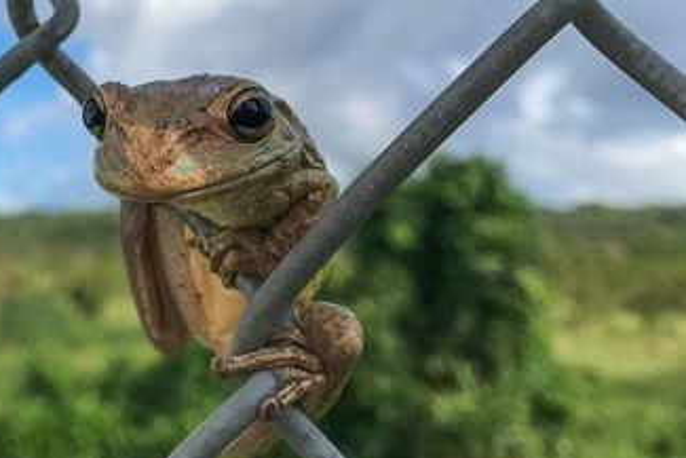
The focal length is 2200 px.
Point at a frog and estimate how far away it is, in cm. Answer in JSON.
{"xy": [239, 239], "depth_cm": 27.7}
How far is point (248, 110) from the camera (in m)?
0.261
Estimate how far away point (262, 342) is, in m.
0.270
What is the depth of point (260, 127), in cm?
26.2
